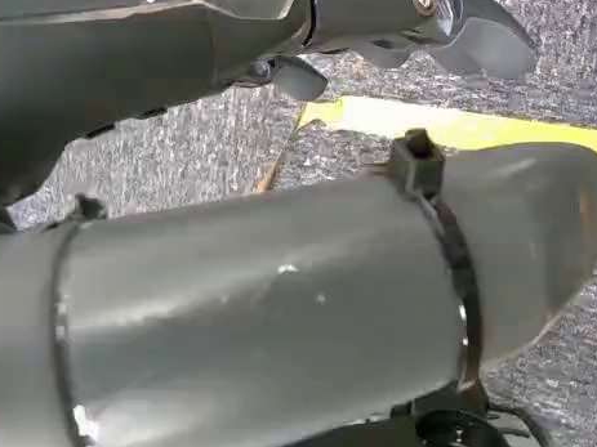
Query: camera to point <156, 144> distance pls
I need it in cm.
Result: I'd say 83.9 cm.
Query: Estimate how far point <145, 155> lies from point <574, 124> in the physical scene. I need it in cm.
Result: Close to 60.1 cm.
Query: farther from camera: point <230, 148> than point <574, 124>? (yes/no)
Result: Yes
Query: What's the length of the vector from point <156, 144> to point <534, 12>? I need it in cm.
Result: The distance is about 55.1 cm.
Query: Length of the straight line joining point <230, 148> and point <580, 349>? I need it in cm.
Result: I'd say 50.1 cm.
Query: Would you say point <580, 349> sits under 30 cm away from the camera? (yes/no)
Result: No
